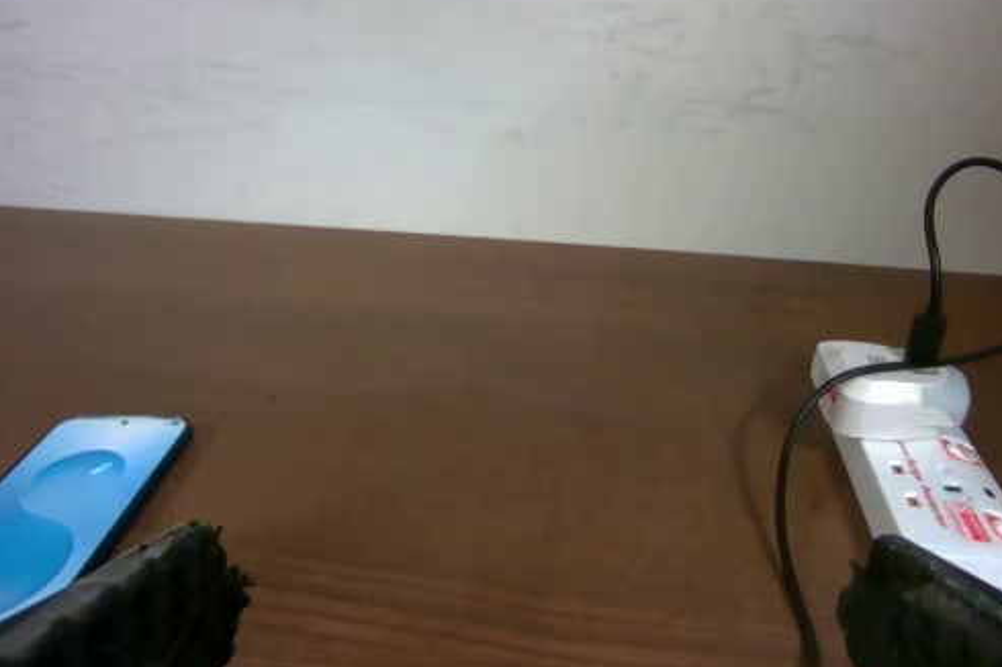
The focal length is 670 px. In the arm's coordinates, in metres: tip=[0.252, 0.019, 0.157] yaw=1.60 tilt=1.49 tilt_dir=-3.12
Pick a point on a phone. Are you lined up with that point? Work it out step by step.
Phone: pixel (37, 532)
Where the gripper would land if lowered vertically: below the image
Error right in the image ≈ -0.229 m
Error up in the image ≈ 0.146 m
Image right, in the arm's axes = (cos(yaw), sin(yaw)) = (cos(1.60), sin(1.60)) = (-0.029, 1.000)
Image up, in the arm's axes = (-sin(yaw), cos(yaw)) = (-1.000, -0.029)
Move = error right × image right + error up × image up = -0.229 × (-0.029, 1.000) + 0.146 × (-1.000, -0.029) = (-0.139, -0.233) m
New position = tip + move = (0.252, 0.019) + (-0.139, -0.233) = (0.113, -0.214) m
Length of the move = √((-0.139)² + (-0.233)²) = 0.271 m
Lined up (within 0.02 m)? 0.271 ≥ 0.02, so no
